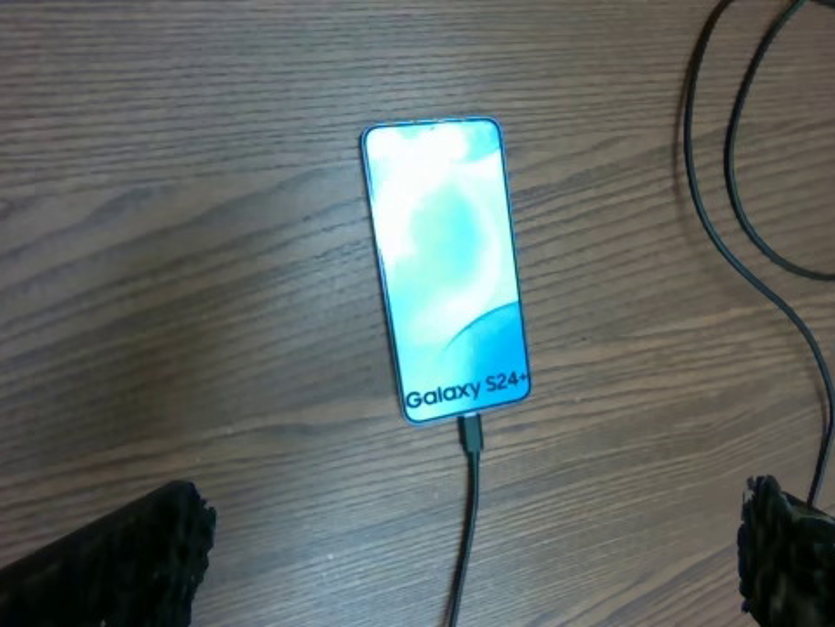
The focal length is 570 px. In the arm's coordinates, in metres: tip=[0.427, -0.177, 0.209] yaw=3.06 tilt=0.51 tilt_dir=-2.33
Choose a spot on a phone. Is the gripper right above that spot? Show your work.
Phone: pixel (435, 166)
Going straight down, the gripper lands at: (343, 350)
Gap right in the picture ≈ 0.047 m
Gap up in the picture ≈ 0.097 m
Picture right, in the arm's axes = (cos(yaw), sin(yaw)) = (cos(3.06), sin(3.06)) = (-0.997, 0.082)
Picture up, in the arm's axes = (-sin(yaw), cos(yaw)) = (-0.082, -0.997)
Move = gap right × picture right + gap up × picture up = 0.047 × (-0.997, 0.082) + 0.097 × (-0.082, -0.997) = (-0.055, -0.093) m
Goal = tip + move = (0.427, -0.177) + (-0.055, -0.093) = (0.372, -0.270) m
Length of the move = √((-0.055)² + (-0.093)²) = 0.108 m
Lined up (within 0.02 m)? 0.108 ≥ 0.02, so no
